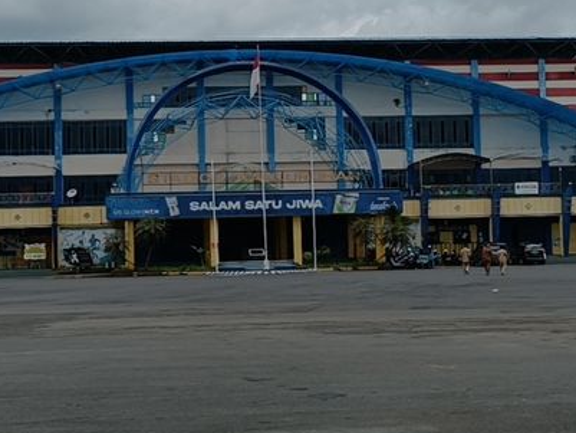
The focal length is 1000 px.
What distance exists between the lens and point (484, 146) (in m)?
75.2

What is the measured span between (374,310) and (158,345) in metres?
9.19

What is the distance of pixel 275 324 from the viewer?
2148 centimetres

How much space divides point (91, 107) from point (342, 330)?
2251 inches

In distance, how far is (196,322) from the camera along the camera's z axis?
22156 millimetres

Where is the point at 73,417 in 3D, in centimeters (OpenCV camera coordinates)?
(-217, 204, 1015)

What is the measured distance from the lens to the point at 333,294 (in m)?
33.3

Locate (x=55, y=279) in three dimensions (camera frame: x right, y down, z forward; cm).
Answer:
(-1287, 349, 5512)

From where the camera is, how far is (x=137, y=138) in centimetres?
6813

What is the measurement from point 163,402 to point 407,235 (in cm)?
5394

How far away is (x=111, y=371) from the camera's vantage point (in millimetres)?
13575

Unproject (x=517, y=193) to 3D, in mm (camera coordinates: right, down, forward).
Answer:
(16313, -1638, 70863)

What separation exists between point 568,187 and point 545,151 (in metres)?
3.68

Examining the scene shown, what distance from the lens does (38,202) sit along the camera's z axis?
7136cm

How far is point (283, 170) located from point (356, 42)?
14204 millimetres

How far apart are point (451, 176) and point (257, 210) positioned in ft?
58.5

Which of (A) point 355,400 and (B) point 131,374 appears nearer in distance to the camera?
(A) point 355,400

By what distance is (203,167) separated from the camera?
71266mm

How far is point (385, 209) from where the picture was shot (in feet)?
213

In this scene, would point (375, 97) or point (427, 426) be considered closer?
point (427, 426)

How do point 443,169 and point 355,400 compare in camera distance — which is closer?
point 355,400

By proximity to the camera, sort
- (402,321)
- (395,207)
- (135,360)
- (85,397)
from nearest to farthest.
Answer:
(85,397)
(135,360)
(402,321)
(395,207)

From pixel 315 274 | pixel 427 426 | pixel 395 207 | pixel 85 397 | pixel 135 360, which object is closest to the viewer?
pixel 427 426
